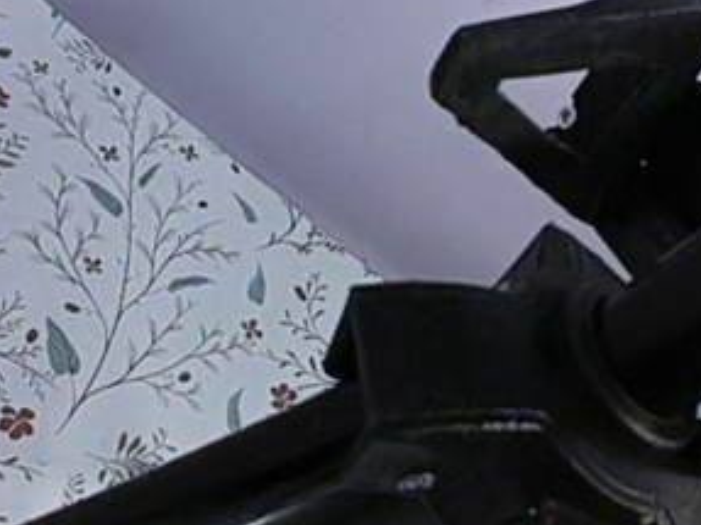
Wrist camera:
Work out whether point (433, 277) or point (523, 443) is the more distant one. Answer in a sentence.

Point (433, 277) is further away.

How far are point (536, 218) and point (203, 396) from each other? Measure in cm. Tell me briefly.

Straight line: 28.3 cm.

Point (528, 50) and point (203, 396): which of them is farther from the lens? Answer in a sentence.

That would be point (203, 396).

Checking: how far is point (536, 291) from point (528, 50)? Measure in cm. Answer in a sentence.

That's roughly 6.8 cm.

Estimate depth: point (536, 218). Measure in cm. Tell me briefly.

Somewhere near 59.9 cm.

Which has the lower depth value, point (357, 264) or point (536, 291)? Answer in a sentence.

That would be point (536, 291).

